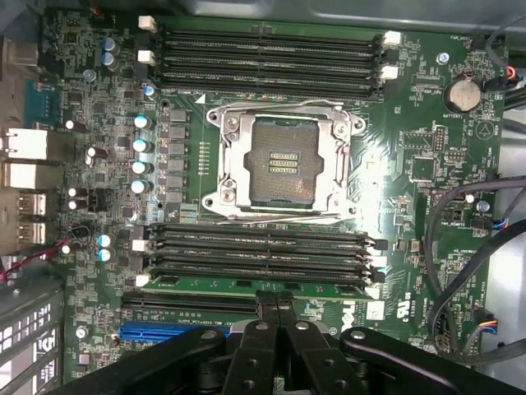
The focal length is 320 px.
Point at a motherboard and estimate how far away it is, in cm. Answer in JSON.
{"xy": [256, 155], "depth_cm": 21.1}
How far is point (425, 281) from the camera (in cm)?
21.9
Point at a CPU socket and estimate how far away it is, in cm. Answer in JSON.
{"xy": [283, 166], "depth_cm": 21.1}
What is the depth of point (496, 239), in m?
0.197
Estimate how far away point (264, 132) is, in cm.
21.0
